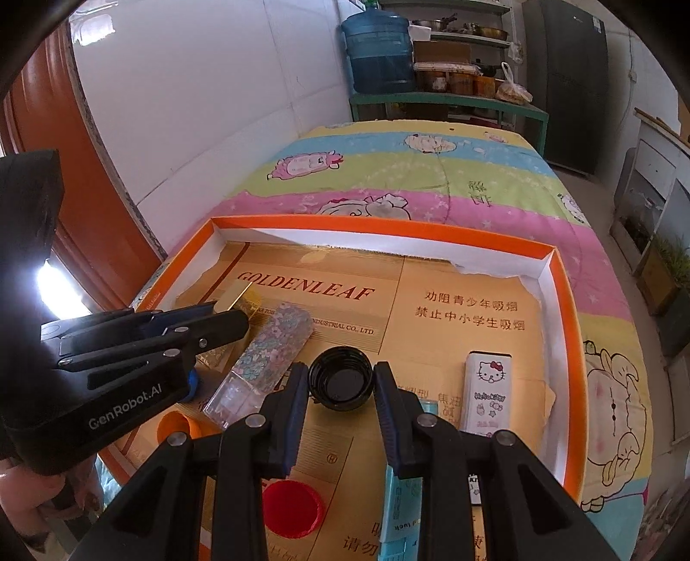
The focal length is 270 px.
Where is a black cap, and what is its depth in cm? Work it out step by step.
Pixel: (341, 384)
Edges: (339, 346), (342, 411)
Size in pixels = √((342 - 339)² + (411 - 346)²) = 65 px
True size ≈ 3.0 cm
Distance from the camera = focal length · true size / size in pixels = 270 · 3.0 / 65 = 12.5 cm
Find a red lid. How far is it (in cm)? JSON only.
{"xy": [293, 509], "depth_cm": 9.7}
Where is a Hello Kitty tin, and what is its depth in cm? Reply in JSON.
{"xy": [487, 389], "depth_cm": 11.2}
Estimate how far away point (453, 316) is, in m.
0.156
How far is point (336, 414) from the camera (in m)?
0.131
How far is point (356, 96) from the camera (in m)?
0.826
